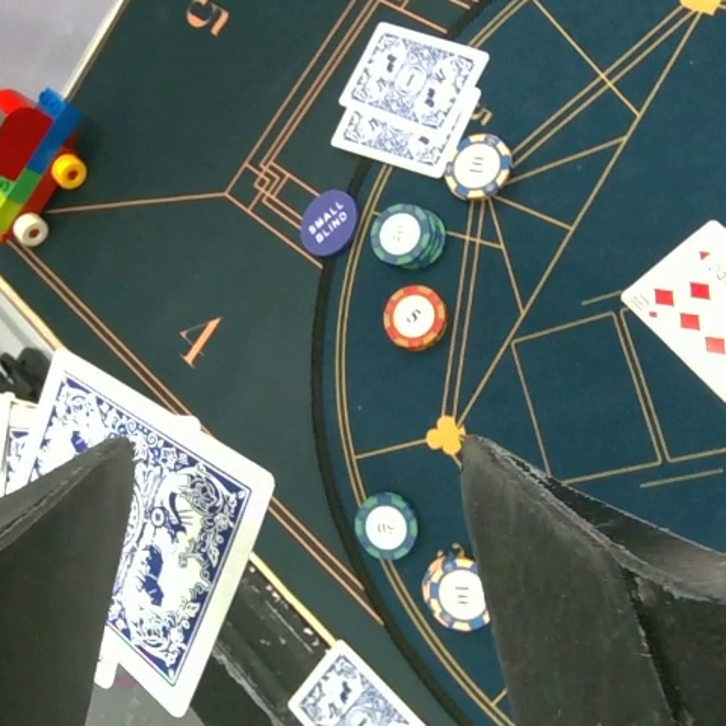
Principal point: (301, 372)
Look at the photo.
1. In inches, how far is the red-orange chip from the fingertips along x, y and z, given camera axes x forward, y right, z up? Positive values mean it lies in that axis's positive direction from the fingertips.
10.6, 2.9, 2.4
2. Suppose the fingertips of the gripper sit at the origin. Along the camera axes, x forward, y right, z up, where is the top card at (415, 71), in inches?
11.8, 3.2, 9.1
